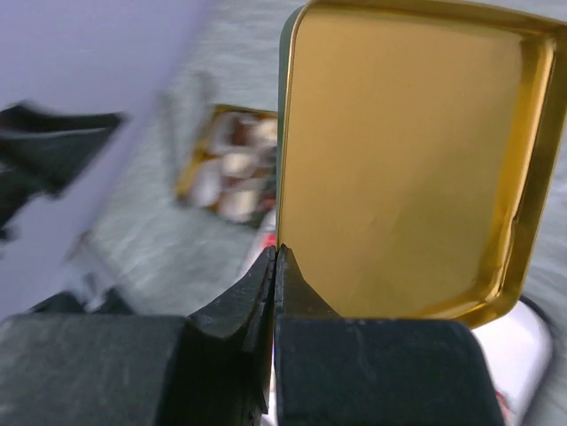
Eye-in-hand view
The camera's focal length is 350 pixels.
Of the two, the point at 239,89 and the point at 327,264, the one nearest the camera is the point at 327,264.
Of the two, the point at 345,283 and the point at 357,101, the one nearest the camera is the point at 357,101.
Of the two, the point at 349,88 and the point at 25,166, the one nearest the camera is the point at 349,88.
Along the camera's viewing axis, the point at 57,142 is 33.4 cm out.
